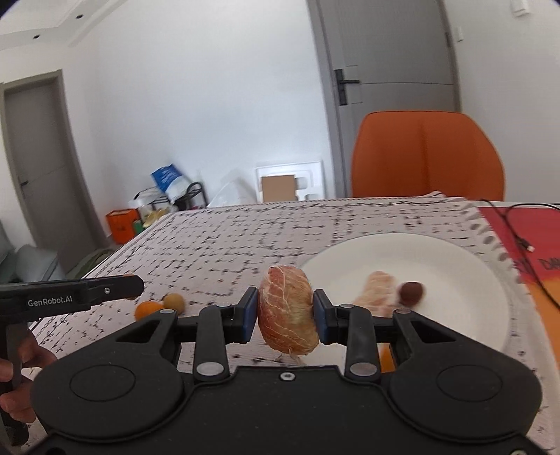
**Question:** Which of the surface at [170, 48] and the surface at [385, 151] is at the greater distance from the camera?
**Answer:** The surface at [170, 48].

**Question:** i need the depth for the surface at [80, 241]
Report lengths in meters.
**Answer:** About 2.06 meters.

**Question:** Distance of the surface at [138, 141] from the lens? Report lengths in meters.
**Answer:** About 1.91 meters.

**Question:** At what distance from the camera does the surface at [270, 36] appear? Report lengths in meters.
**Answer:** About 1.33 meters.

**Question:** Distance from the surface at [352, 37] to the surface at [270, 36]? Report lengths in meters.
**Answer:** About 0.52 meters.

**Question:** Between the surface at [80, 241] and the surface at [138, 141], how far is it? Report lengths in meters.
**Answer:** About 1.21 meters.

